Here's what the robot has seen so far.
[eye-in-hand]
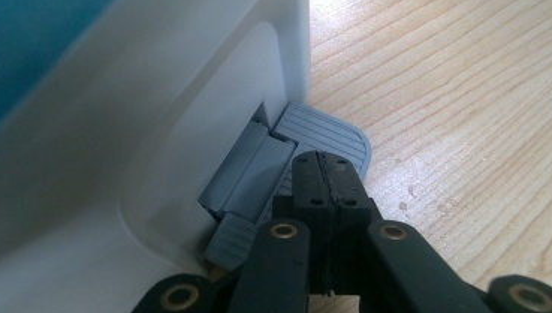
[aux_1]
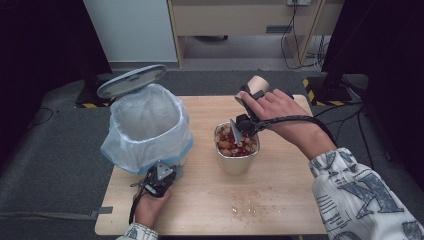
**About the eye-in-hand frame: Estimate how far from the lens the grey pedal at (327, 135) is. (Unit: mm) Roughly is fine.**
About 129 mm.

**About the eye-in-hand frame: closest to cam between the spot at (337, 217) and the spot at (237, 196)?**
The spot at (337, 217).

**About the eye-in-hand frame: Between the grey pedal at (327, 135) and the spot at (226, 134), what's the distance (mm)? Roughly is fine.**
About 46 mm.

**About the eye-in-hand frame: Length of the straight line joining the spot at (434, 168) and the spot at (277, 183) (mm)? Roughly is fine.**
About 66 mm.

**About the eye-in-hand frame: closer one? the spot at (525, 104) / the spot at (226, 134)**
The spot at (226, 134).

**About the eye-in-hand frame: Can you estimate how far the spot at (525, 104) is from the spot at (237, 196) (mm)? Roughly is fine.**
About 131 mm.

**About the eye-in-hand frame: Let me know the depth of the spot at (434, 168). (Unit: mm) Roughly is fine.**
About 129 mm.

